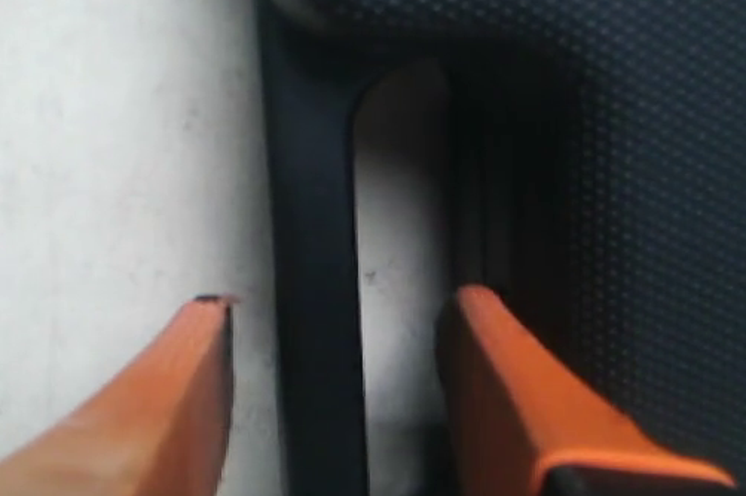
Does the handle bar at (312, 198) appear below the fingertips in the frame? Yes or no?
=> No.
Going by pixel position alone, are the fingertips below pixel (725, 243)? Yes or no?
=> Yes.
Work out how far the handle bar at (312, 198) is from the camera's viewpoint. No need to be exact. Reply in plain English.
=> Relative to the camera, the handle bar at (312, 198) sits at a depth of 12 centimetres.
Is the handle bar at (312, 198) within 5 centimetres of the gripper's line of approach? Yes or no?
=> Yes.
